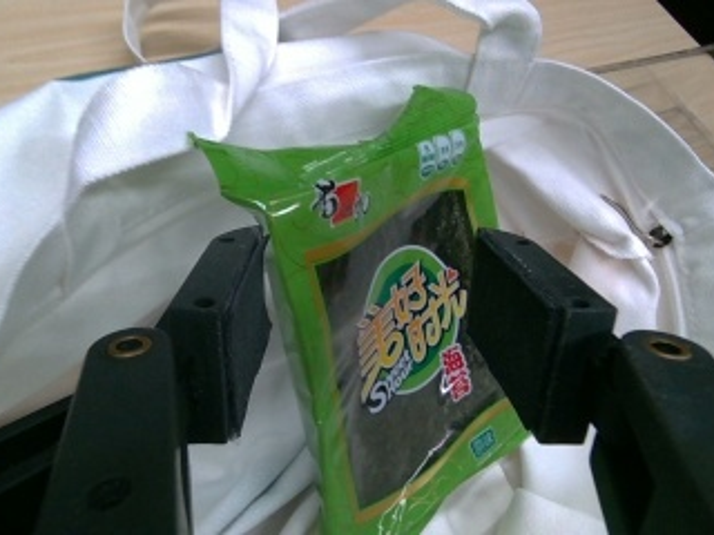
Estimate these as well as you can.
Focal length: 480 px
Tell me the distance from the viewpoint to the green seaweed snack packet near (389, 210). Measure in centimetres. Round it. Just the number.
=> 15
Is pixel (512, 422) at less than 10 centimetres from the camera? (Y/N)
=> N.
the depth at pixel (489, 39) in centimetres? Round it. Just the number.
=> 18
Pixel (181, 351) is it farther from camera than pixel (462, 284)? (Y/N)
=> N.
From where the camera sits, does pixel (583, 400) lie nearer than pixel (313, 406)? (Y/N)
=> Y.
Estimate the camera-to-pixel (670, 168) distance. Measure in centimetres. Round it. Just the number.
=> 20
